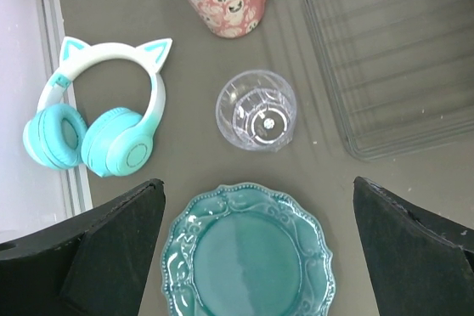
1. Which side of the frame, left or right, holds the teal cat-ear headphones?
left
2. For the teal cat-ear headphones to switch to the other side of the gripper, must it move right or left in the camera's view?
right
